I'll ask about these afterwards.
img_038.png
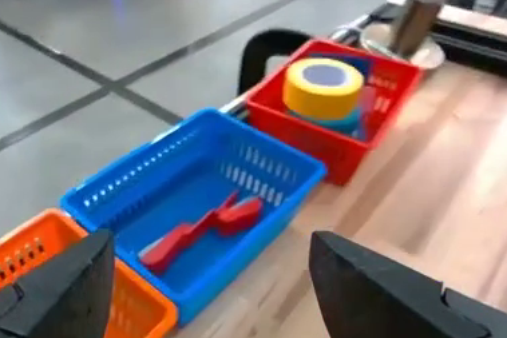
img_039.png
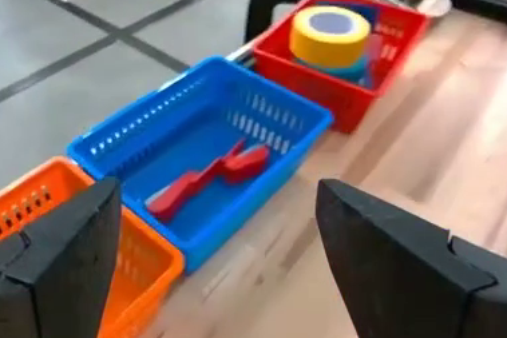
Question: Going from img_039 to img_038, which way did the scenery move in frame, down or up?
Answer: Down.

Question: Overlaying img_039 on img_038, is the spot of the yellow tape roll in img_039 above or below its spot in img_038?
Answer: Above.

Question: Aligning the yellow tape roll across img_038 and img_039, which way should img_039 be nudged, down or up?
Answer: Down.

